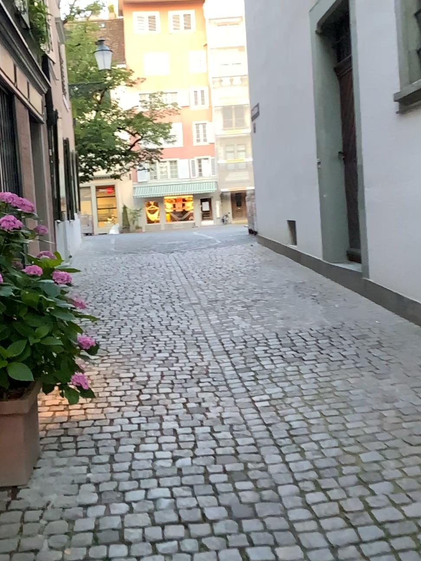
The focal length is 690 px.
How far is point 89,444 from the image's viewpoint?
3.52 m

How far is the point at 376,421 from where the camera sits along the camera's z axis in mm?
3615

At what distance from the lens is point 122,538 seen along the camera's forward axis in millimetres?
2624

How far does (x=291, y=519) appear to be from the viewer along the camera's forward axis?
2727mm

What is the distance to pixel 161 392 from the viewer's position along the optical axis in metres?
4.31

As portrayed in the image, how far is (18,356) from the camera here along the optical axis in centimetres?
291

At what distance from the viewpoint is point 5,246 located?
10.2 feet

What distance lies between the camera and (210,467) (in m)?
3.22

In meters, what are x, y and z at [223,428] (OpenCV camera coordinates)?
(0.07, 0.77, 3.68)

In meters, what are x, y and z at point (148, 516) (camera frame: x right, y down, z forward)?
(-0.25, 0.92, 2.78)

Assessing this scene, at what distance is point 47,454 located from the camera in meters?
3.41
